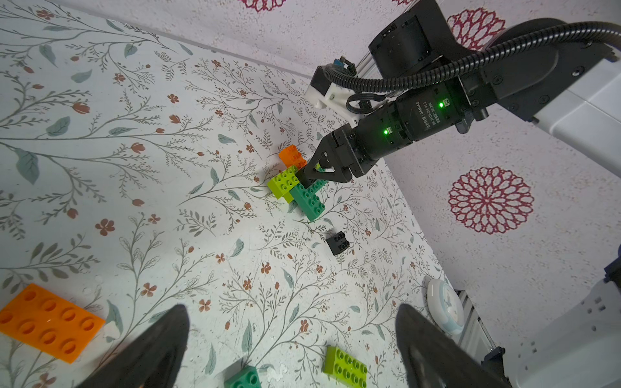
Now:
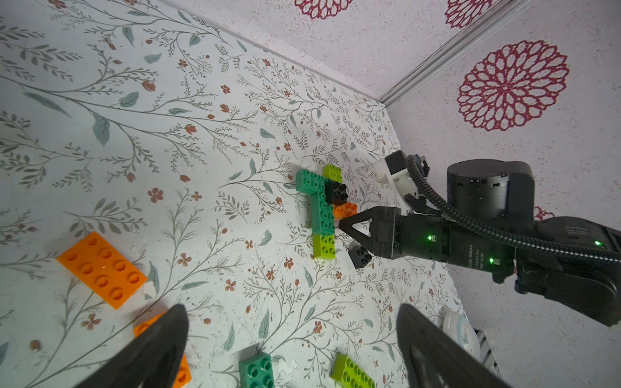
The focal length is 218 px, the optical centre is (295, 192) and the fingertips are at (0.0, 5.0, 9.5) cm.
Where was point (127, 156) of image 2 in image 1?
[65, 191]
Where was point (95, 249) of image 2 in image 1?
[35, 302]
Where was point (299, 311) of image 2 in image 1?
[283, 314]
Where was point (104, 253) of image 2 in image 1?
[46, 305]
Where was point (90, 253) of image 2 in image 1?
[29, 309]
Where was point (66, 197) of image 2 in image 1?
out of view
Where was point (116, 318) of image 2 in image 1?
[75, 371]
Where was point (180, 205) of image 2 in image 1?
[136, 232]
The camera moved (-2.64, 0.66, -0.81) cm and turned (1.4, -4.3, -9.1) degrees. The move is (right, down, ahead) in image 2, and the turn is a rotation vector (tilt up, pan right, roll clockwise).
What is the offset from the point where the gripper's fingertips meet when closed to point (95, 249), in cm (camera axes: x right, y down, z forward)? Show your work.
In image 1: (35, 302)
Lens distortion: small
Corrected for the turn = (35, 302) rotated by (-1.4, 4.3, 9.1) degrees = (56, 261)
Parallax in x = 56 - 95 = -39 px
Pixels from centre = 56 - 295 = -239 px
Depth = (focal length · move right - pixels from centre · move ahead) / parallax = (218 · (-2.64) - (-239) · (-0.81)) / (-39) = (-575.52 - 193.59) / (-39) = -769.11 / (-39) = 19.7 cm
Right of the camera ≈ -18.1 cm
Down from the camera ≈ 4.9 cm
Offset = (right, down, depth) - fingertips = (-18.1, 4.9, 19.7) - (0.0, 5.0, 9.5) = (-18.1, -0.1, 10.2) cm
Between the fingers? no
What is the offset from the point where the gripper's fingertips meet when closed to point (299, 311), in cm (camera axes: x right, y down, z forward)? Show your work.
In image 1: (283, 314)
Lens distortion: small
Corrected for the turn = (283, 314) rotated by (-1.4, 4.3, 9.1) degrees = (280, 318)
Parallax in x = 280 - 299 = -19 px
Pixels from centre = 280 - 295 = -15 px
Depth = (focal length · move right - pixels from centre · move ahead) / parallax = (218 · (-2.64) - (-15) · (-0.81)) / (-19) = (-575.52 - 12.15) / (-19) = -587.67 / (-19) = 30.9 cm
Right of the camera ≈ 0.6 cm
Down from the camera ≈ 16.0 cm
Offset = (right, down, depth) - fingertips = (0.6, 16.0, 30.9) - (0.0, 5.0, 9.5) = (0.6, 11.0, 21.4) cm
Between the fingers? no
